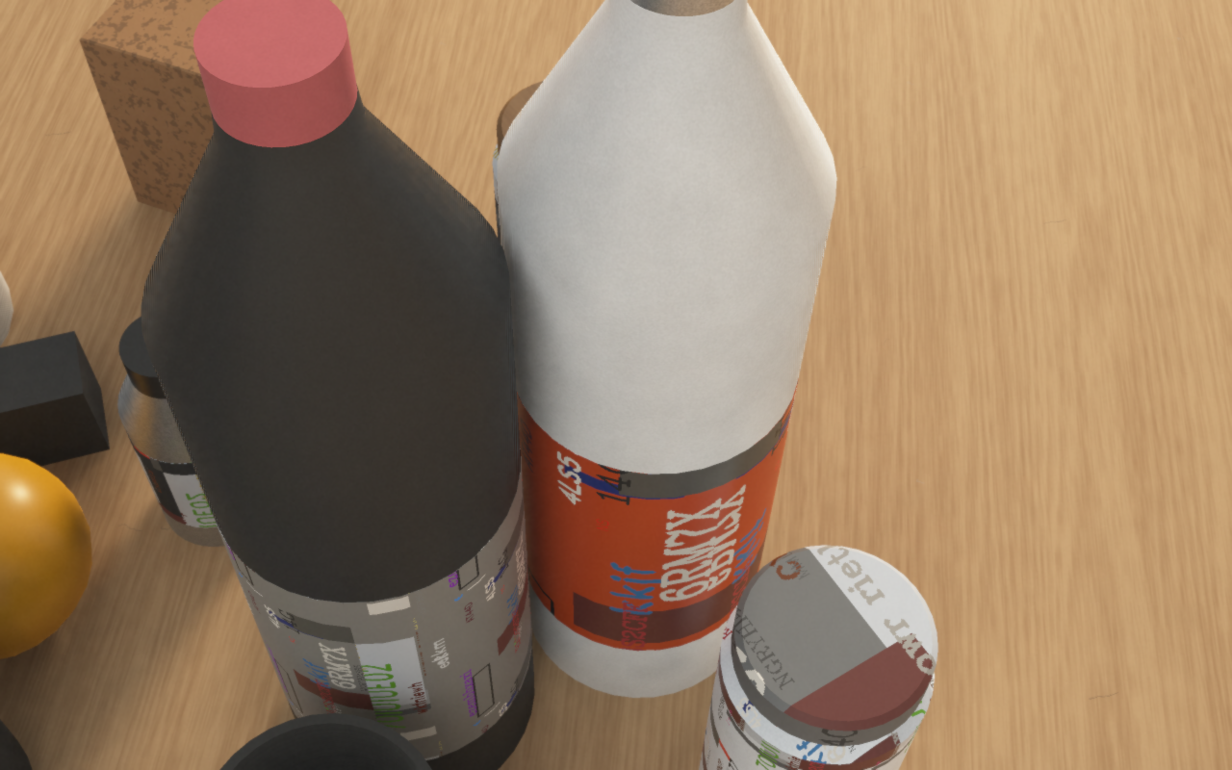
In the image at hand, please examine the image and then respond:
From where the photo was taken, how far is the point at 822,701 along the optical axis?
398 millimetres

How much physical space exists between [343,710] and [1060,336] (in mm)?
363

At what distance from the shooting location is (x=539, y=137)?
13.88 inches

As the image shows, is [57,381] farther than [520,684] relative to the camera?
Yes

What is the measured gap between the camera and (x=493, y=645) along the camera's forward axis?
1.459ft

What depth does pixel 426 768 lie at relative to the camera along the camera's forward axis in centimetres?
40.2

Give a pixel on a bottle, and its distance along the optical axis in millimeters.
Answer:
[348,394], 319 millimeters

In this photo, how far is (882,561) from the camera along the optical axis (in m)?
0.425

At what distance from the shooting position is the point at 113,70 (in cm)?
60.5

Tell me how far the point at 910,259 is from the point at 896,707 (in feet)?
1.021

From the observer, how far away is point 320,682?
434mm

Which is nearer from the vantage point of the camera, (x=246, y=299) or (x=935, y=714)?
(x=246, y=299)

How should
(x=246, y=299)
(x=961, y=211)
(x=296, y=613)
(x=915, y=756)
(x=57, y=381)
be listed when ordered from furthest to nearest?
(x=961, y=211) → (x=57, y=381) → (x=915, y=756) → (x=296, y=613) → (x=246, y=299)

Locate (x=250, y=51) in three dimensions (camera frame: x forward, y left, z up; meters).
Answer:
(0.282, 0.071, 0.065)

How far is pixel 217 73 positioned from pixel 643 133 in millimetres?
99

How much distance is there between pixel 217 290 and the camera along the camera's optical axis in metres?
0.312

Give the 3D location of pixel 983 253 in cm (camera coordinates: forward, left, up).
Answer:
(66.9, -17.0, 6.1)

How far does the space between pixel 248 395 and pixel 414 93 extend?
43.1cm
